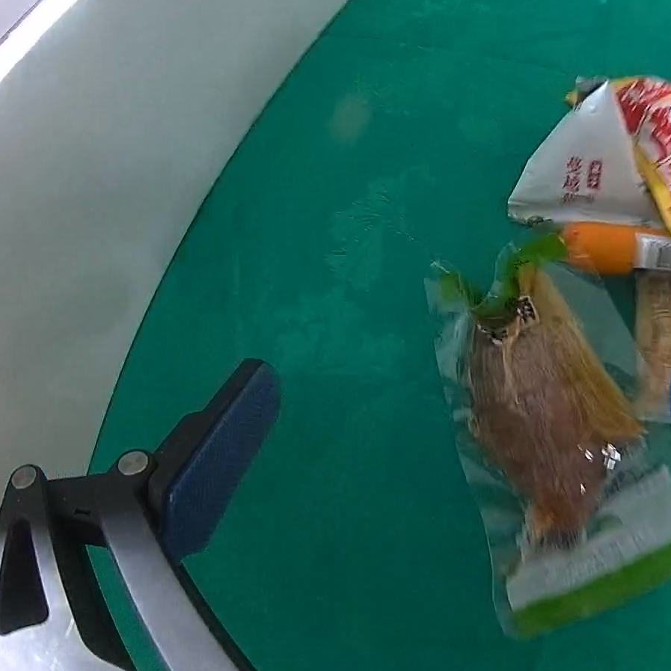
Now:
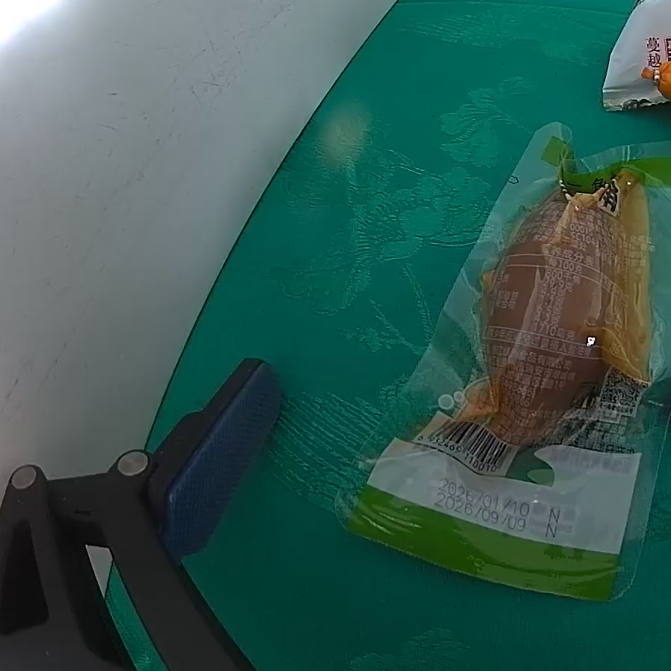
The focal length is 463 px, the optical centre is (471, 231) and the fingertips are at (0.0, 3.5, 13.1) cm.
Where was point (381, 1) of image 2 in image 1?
[300, 42]
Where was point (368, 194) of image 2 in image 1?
[248, 307]
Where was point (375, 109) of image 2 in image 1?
[269, 194]
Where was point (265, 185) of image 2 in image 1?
[161, 277]
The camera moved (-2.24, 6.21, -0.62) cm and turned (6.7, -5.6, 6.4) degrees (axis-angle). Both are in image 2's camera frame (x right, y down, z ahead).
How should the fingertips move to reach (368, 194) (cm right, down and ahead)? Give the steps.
Match in image 1: (248, 307)
Lens distortion: large, but it mostly cancels out here
Corrected for the turn = (248, 307) rotated by (-6.7, 5.6, -6.4) degrees = (308, 382)
Shift in y = 382 - 194 = 188 px
Pixels from centre = 382 - 231 = 151 px
Depth = (focal length * move down - pixels from centre * move ahead) / shift = (463 * 6.21 - 151 * (-0.62)) / 188 = (2875.23 - (-93.62)) / 188 = 2968.85 / 188 = 15.8 cm
Right of the camera = (x - centre x) * depth / focal length = (368 - 471) * 15.8 / 463 = -3.5 cm
Down from the camera = (y - centre y) * depth / focal length = (194 - 231) * 15.8 / 463 = -1.3 cm
From the fingertips = (right, down, depth) - fingertips = (-3.5, -1.3, 15.8) - (0.0, 3.5, 13.1) = (-3.5, -4.8, 2.7) cm
Between the fingers? no
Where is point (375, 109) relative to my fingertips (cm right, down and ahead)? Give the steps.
Match in image 1: (269, 194)
Lens distortion: large, but it mostly cancels out here
Corrected for the turn = (269, 194) rotated by (-6.7, 5.6, -6.4) degrees = (321, 268)
Shift in y = 268 - 109 = 159 px
Pixels from centre = 268 - 231 = 37 px
Depth = (focal length * move down - pixels from centre * move ahead) / shift = (463 * 6.21 - 37 * (-0.62)) / 159 = (2875.23 - (-22.94)) / 159 = 2898.17 / 159 = 18.2 cm
Right of the camera ≈ -3.9 cm
Down from the camera ≈ -5.0 cm
From the fingertips = (right, down, depth) - fingertips = (-3.9, -5.0, 18.2) - (0.0, 3.5, 13.1) = (-3.9, -8.5, 5.1) cm
Between the fingers? no
